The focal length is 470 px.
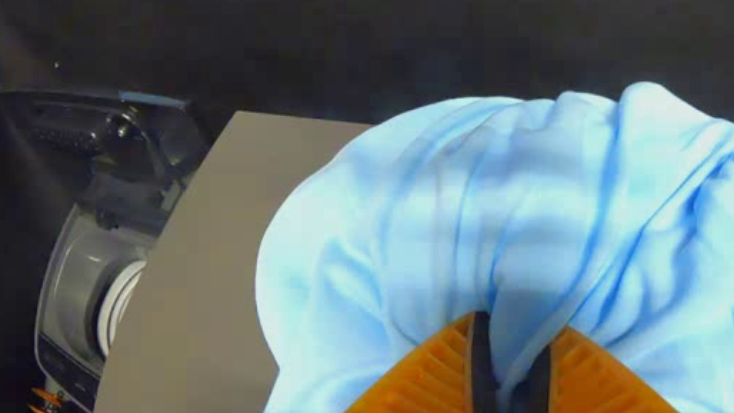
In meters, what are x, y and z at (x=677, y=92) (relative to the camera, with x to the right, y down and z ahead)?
(0.434, -0.180, 0.537)

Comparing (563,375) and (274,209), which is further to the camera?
(274,209)

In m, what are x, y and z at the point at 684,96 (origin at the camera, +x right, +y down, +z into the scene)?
(0.449, -0.174, 0.538)

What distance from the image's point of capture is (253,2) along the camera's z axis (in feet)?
1.94

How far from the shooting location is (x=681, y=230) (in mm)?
137

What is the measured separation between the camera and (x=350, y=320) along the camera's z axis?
6.29 inches

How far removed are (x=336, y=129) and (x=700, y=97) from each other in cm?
57.6

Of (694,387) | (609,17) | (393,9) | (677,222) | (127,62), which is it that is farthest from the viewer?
(127,62)

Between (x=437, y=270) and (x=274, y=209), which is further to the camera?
(x=274, y=209)

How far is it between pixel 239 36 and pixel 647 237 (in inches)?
26.38

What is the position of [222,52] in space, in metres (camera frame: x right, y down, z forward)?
(-0.250, -0.266, 0.699)

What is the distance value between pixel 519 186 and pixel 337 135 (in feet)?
0.41

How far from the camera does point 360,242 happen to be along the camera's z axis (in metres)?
0.18

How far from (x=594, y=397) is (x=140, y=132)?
384 mm

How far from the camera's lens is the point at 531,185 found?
0.16m

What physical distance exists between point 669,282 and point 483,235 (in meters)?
0.07

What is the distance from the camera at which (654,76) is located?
1.718 ft

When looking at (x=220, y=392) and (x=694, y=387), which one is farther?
(x=220, y=392)

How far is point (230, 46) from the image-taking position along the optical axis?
0.68m

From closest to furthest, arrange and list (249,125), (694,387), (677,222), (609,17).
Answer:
(694,387) < (677,222) < (249,125) < (609,17)

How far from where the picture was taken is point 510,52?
0.56 m

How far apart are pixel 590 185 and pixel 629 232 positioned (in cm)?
2.5

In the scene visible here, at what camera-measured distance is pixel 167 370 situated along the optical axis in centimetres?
19.2
